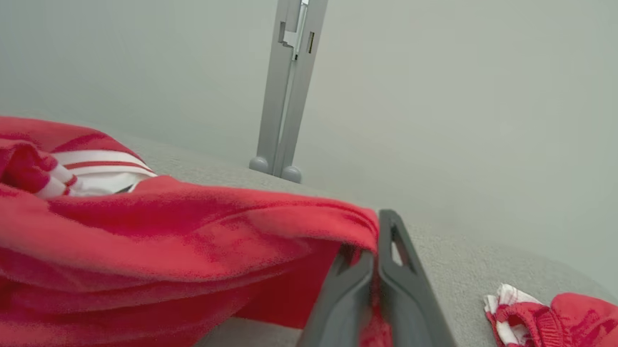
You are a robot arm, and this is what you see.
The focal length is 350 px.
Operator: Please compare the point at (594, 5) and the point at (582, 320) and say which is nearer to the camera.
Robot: the point at (582, 320)
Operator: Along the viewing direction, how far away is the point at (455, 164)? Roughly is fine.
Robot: about 0.66 metres
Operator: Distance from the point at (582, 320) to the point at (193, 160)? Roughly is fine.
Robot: about 0.43 metres
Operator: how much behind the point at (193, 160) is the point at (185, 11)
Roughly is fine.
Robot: about 0.23 metres
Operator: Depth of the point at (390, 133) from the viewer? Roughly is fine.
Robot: about 0.67 metres
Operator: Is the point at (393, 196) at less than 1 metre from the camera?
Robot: yes
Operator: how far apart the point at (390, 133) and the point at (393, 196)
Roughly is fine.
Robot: about 0.14 metres
